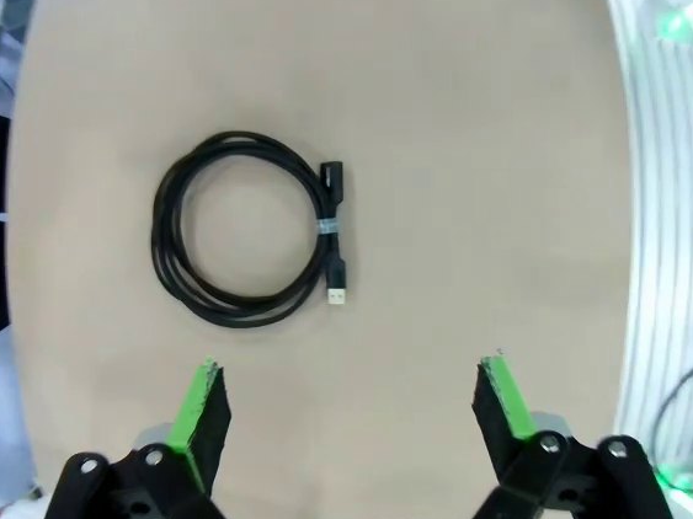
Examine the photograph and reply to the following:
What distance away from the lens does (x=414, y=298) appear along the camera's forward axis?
344 millimetres

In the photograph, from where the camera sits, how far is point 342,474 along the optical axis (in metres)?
0.356

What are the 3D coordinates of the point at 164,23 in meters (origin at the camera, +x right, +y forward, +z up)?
(-0.167, 0.345, 0.215)

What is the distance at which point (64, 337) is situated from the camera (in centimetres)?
36.6

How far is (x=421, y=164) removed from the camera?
13.31 inches

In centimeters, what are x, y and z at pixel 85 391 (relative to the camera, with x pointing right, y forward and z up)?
(-25.2, 36.8, -12.8)

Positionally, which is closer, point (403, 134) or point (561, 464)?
point (561, 464)

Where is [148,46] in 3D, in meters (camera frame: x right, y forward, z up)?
(-0.181, 0.347, 0.194)

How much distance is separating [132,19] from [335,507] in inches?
19.28

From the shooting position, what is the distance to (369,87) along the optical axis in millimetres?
338

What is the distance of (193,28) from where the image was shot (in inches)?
13.54

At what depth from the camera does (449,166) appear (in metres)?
0.337

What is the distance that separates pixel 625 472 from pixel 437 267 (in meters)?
0.266

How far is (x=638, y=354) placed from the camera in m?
0.478

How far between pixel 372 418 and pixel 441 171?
8.14 inches

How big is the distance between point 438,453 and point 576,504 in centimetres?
28.0

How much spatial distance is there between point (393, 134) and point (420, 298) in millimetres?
130

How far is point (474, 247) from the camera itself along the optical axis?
0.339m

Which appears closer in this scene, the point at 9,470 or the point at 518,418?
the point at 518,418

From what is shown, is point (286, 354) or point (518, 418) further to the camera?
point (286, 354)

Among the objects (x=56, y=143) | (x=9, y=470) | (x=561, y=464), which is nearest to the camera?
(x=561, y=464)

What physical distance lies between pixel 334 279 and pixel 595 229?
220mm

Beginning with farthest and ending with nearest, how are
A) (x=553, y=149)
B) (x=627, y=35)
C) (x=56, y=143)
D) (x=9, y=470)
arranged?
(x=9, y=470) → (x=627, y=35) → (x=56, y=143) → (x=553, y=149)
